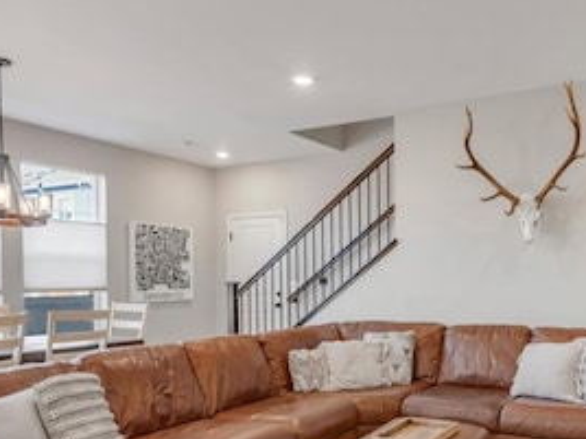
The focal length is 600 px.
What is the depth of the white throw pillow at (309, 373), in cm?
435.9
